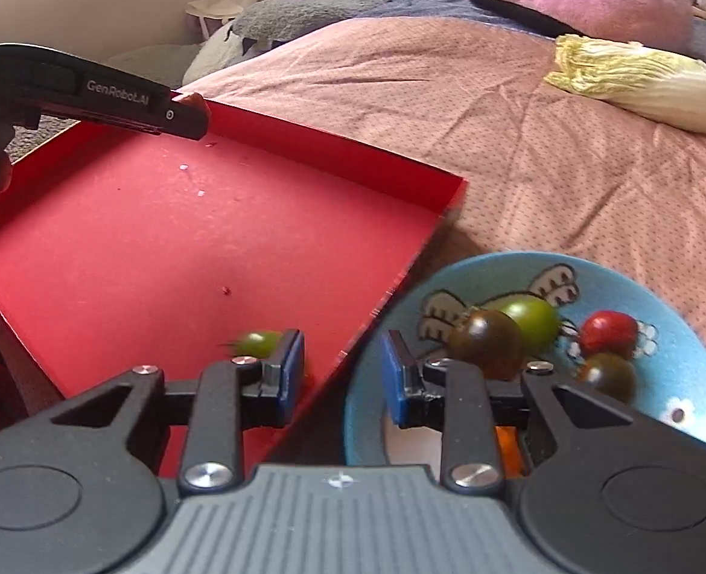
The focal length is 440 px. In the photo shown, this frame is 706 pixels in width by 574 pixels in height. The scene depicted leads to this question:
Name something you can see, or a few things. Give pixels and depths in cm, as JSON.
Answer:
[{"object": "red fruit", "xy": [609, 334], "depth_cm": 20.8}, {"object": "red tray", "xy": [175, 244], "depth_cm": 28.4}, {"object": "dark brown tomato", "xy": [489, 343], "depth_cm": 20.2}, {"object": "green tomato", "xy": [534, 319], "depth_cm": 21.6}, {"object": "blue plate", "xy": [670, 340], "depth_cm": 21.2}]

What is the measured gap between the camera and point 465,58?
0.458 meters

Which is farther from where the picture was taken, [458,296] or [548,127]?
[548,127]

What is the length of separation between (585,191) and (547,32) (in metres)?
0.323

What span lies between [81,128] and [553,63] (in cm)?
51.5

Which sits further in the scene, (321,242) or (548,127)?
(548,127)

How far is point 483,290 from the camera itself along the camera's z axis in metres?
0.243

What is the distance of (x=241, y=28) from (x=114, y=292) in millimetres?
801

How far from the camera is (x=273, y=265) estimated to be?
0.886 feet

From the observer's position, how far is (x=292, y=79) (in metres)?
0.422

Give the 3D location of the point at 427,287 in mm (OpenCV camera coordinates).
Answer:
(38, 1, 229)

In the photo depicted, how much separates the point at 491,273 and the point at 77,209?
1.018ft

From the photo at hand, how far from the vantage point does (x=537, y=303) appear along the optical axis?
0.221m

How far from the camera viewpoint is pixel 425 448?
0.198m

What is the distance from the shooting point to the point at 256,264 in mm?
270

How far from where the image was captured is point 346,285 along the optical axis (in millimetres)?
259

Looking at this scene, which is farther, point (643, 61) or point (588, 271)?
point (643, 61)

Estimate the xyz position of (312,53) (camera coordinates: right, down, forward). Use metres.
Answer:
(-0.045, -0.262, 0.460)
